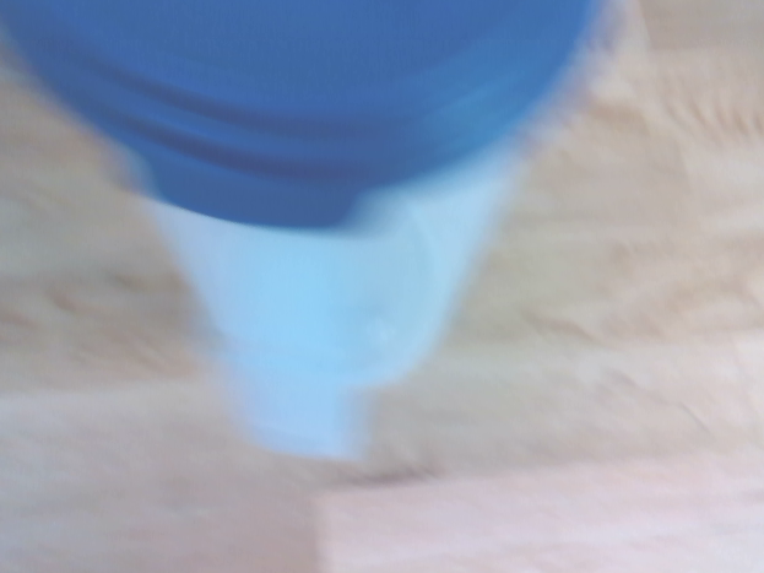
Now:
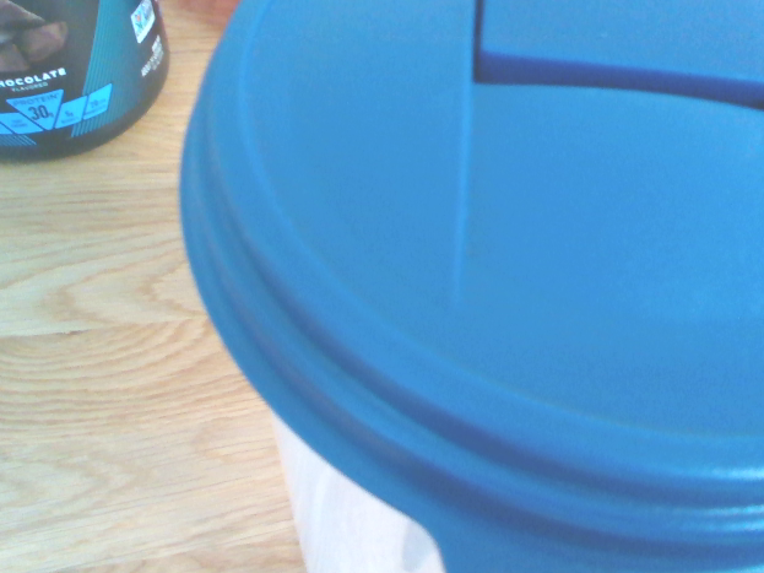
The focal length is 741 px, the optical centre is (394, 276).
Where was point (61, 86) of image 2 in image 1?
out of view
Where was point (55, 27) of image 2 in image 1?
out of view
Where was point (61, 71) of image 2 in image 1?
out of view
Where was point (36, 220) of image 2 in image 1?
out of view
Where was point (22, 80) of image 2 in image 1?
out of view
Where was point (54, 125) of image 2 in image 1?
out of view
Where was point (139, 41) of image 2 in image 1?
out of view
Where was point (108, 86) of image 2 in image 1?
out of view
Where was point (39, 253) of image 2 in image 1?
out of view
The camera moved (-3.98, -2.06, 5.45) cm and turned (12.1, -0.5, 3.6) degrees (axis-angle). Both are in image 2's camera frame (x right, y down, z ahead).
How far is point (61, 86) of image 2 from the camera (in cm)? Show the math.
Same point in image 1: out of view, so can't triangulate
Depth by eye ~ 33.6 cm
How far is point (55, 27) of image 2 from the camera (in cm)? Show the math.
Same point in image 1: out of view, so can't triangulate
Depth by eye ~ 31.2 cm
